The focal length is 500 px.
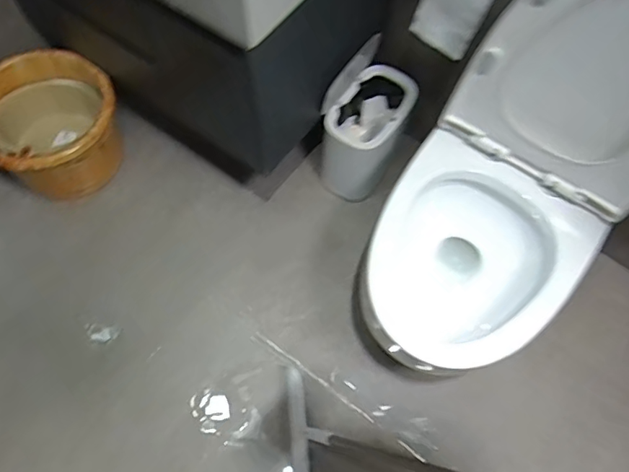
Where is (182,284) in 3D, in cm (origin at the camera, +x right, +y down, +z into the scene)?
(-36.5, 13.5, 137.6)

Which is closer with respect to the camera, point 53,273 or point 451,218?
point 451,218

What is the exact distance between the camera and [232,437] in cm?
122.0

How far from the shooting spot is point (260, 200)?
1.50 meters

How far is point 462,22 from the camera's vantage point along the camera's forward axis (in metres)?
1.02

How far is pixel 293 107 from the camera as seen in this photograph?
110.3 cm

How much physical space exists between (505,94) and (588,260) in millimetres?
424

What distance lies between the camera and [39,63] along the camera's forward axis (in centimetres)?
134.1

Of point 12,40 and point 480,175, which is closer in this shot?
point 480,175

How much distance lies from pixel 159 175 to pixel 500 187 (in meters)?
0.92

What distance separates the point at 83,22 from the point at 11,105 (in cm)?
38.5

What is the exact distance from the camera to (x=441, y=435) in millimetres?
1401

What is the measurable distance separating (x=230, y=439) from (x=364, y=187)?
0.76 m

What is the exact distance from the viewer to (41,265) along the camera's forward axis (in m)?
1.52

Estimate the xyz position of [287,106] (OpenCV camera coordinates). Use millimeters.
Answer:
(-58, -278, 1065)

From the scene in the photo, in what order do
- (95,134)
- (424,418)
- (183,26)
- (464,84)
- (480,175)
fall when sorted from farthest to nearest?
(424,418) → (95,134) → (480,175) → (464,84) → (183,26)

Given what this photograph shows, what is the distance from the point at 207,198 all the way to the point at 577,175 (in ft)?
3.09

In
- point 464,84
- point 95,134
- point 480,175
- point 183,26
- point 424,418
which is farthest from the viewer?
point 424,418

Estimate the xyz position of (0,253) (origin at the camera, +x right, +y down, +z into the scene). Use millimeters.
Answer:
(-932, 52, 1474)

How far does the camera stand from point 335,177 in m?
1.42

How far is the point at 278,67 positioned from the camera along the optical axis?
3.107ft

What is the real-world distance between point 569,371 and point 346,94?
40.08 inches

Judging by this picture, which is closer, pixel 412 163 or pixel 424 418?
pixel 412 163
